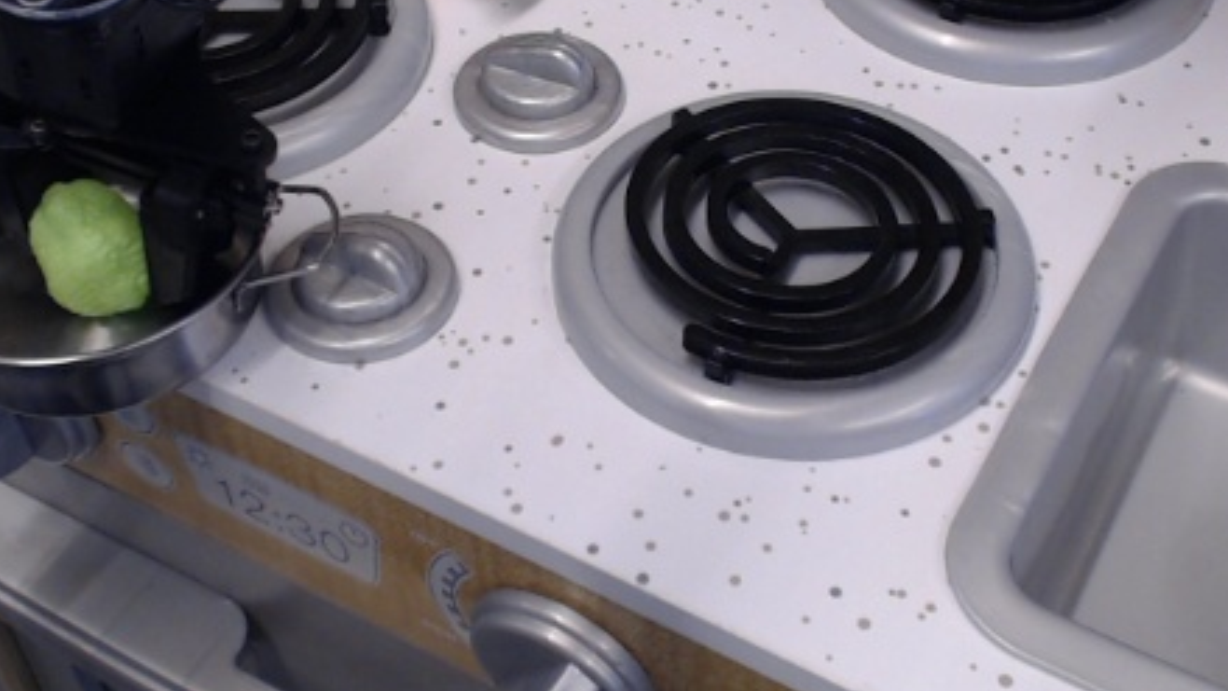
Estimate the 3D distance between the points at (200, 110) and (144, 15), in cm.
2.8
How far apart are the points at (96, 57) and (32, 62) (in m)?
0.021
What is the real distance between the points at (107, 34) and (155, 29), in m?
0.023
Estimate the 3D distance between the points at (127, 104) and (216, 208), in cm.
3.5
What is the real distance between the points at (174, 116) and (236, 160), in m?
0.022
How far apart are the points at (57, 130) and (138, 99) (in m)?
0.021
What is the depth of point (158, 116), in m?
0.427
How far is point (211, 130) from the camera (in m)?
0.426
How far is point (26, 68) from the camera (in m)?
0.413
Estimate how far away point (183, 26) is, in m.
0.437
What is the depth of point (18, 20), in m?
0.386
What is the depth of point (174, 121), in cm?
42.6
